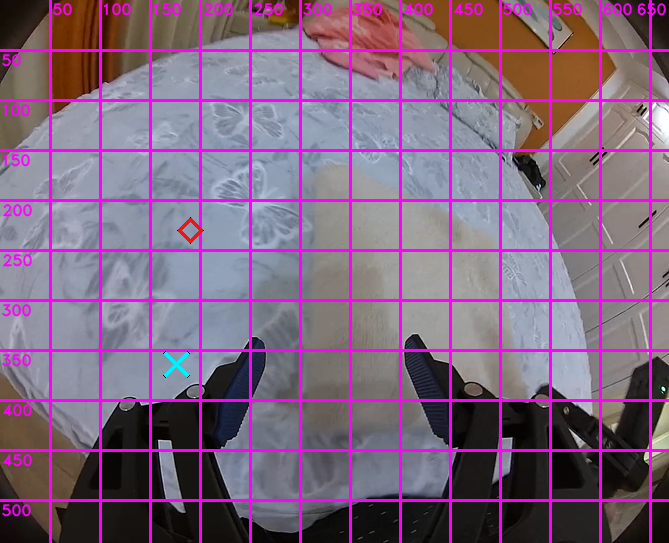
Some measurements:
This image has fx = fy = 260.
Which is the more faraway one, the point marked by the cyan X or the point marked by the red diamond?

The point marked by the red diamond

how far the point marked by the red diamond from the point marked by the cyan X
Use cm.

About 12.8 centimeters

